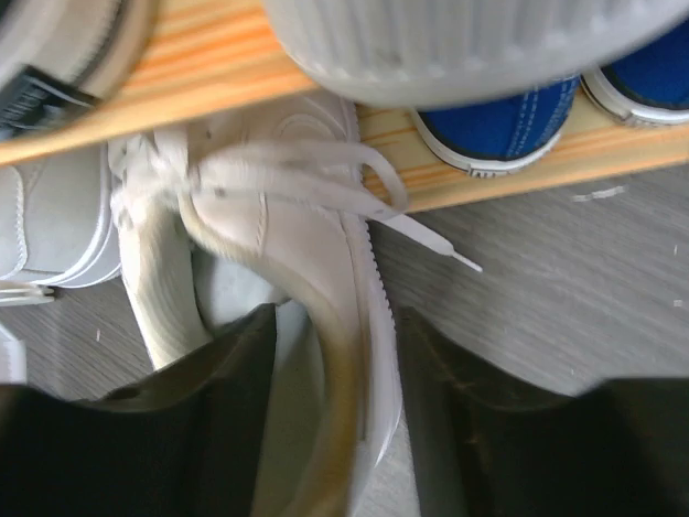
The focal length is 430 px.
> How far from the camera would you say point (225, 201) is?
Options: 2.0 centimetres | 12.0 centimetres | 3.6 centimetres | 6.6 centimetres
12.0 centimetres
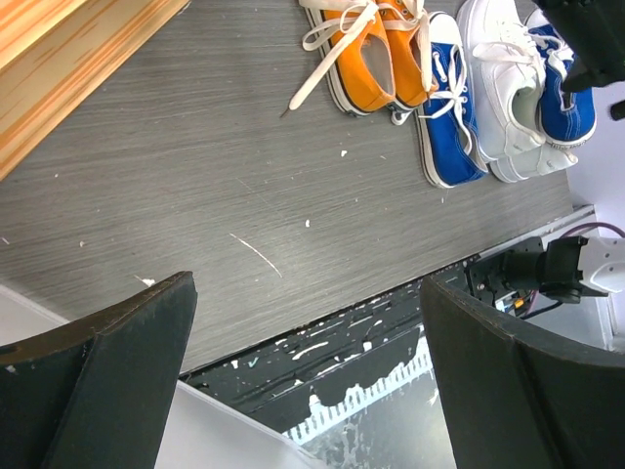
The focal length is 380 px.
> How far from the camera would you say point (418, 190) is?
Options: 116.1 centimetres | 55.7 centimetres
55.7 centimetres
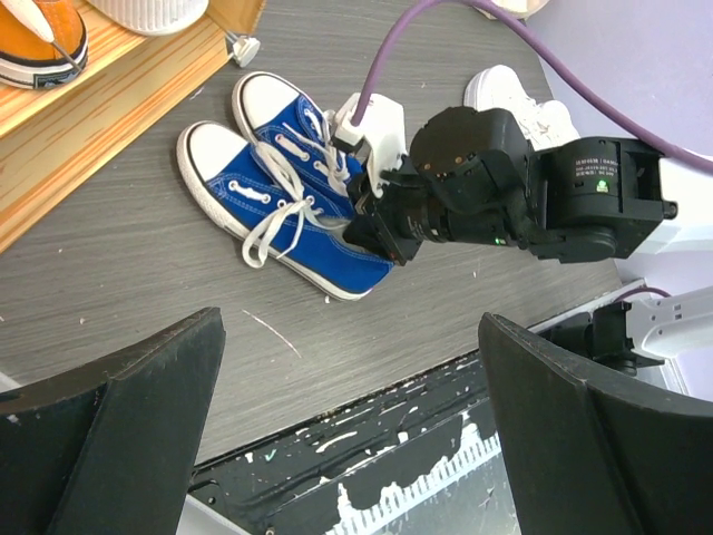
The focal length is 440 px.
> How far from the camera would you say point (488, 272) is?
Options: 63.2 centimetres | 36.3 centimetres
63.2 centimetres
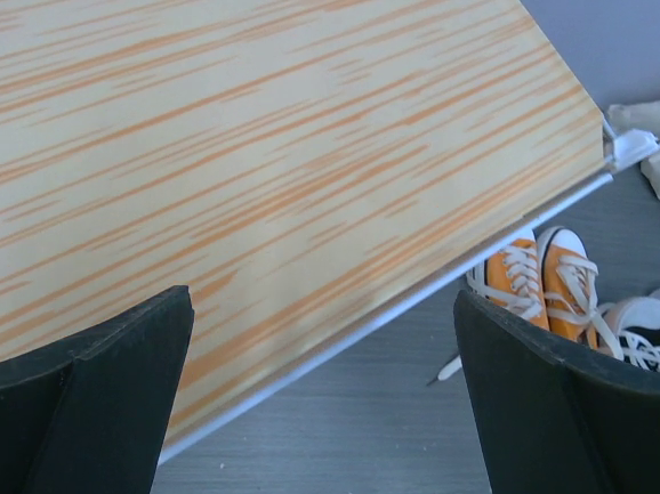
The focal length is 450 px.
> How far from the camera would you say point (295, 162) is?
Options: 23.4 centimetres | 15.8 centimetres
23.4 centimetres
